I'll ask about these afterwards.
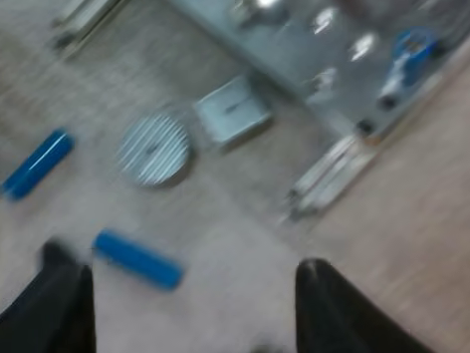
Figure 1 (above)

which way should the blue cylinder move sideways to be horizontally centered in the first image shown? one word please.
right
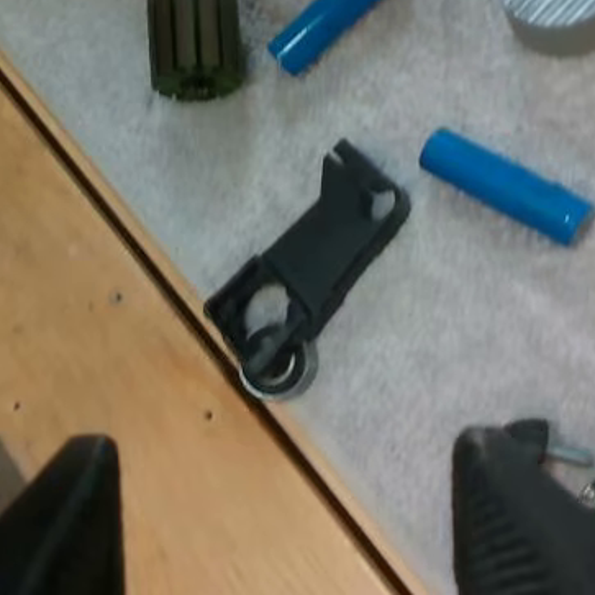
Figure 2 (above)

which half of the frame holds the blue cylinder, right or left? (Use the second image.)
right
